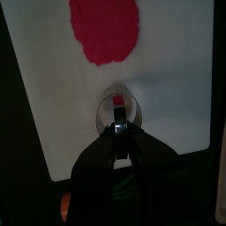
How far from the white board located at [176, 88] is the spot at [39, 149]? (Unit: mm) 218 millimetres
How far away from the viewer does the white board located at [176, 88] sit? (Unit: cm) 19.8 centimetres
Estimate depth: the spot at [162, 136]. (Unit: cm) 21.3 centimetres
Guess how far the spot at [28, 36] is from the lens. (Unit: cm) 18.0 centimetres
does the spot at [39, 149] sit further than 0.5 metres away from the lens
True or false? false
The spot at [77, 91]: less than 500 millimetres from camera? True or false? true
